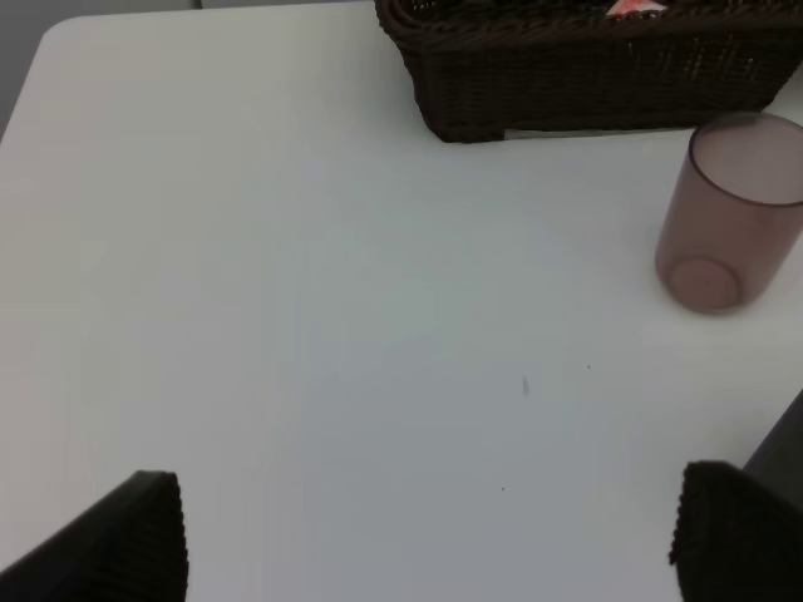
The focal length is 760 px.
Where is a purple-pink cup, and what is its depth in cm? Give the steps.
Location: (730, 211)
Edges: (705, 313), (768, 114)
Apparent size = √((768 − 705)² + (313 − 114)²) = 209 px
Actual size ≈ 11.8 cm
Depth = focal length × actual size / apparent size = 760 × 11.8 / 209 = 42.9 cm
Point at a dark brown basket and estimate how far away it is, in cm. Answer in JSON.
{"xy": [590, 75], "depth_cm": 50.5}
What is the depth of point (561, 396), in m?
0.428
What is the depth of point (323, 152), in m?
0.566
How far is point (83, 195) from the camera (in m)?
0.543
